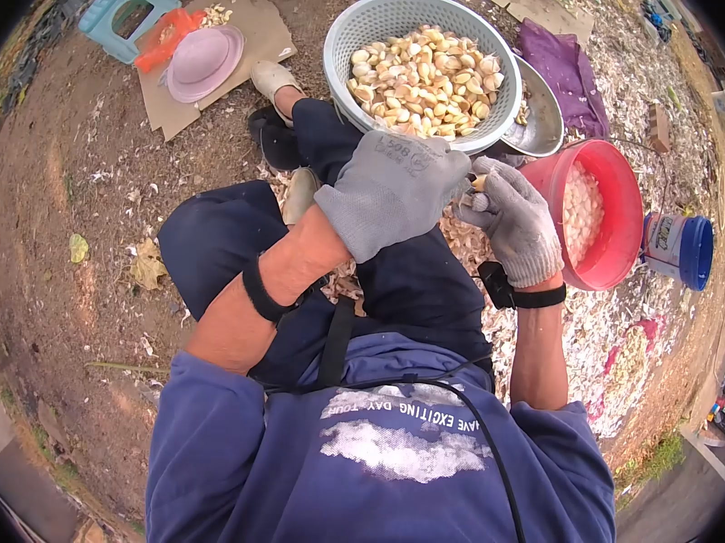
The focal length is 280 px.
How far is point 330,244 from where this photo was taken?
0.729 feet

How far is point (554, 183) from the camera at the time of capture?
397 millimetres

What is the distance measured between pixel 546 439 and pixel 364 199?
31.7 centimetres

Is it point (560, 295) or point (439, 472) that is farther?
point (560, 295)

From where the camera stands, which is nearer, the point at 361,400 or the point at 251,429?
the point at 251,429

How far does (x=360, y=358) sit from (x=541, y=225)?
28.0cm

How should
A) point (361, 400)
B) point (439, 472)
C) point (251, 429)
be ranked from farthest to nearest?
point (361, 400) > point (251, 429) > point (439, 472)

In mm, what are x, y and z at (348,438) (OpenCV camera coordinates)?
(-12, 137, 199)

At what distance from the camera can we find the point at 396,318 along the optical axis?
0.409m

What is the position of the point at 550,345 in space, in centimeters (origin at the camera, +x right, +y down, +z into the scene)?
(23.7, 9.2, 28.6)

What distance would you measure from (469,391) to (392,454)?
12.8 cm

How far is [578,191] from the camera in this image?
48.9cm

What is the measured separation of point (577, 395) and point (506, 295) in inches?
43.77

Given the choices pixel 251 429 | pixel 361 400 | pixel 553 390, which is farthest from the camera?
pixel 553 390

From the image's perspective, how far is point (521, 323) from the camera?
0.310 m

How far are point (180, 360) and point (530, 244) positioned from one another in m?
0.390

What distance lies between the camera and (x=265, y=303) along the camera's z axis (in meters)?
0.239

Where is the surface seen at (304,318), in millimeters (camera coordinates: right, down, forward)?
(-83, 67, 391)

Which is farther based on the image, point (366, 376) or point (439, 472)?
point (366, 376)

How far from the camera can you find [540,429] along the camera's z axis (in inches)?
9.27

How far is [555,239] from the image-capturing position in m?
0.253

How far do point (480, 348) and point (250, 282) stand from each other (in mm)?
361

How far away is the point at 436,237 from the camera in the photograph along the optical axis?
1.320 feet
